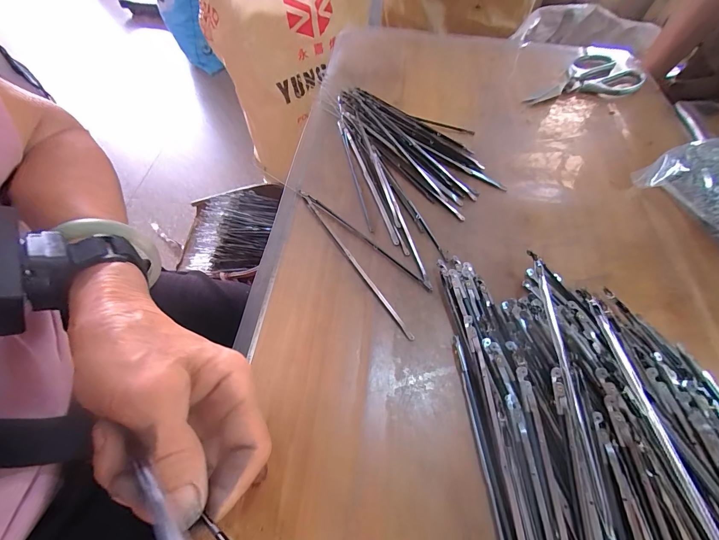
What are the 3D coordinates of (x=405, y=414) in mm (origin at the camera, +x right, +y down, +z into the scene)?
(33, 102, 230)

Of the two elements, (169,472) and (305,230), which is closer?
(169,472)

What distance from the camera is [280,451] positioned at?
214 mm

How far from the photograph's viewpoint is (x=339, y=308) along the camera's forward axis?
0.271 meters

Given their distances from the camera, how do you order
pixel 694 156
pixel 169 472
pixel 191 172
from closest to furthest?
pixel 169 472, pixel 694 156, pixel 191 172

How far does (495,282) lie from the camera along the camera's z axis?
11.69 inches

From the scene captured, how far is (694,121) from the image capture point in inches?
17.01

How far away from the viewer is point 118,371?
0.483 feet

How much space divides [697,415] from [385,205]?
0.268m

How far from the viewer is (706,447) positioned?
193 millimetres

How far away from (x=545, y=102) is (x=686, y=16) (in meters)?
0.304

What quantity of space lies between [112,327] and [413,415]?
189 mm

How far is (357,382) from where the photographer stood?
0.791ft

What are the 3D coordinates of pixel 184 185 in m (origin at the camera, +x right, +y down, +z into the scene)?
(-0.616, -0.297, 1.150)

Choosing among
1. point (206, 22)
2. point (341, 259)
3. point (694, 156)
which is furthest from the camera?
point (206, 22)

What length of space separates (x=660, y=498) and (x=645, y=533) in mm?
21

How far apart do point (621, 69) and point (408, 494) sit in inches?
25.02

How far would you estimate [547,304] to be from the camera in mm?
245

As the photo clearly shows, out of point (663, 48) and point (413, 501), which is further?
point (663, 48)

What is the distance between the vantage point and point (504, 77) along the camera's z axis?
0.471 metres

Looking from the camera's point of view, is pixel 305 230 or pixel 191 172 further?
pixel 191 172

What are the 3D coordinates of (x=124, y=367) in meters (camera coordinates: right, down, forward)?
(-0.107, 0.044, 0.149)

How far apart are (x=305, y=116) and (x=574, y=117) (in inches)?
23.46
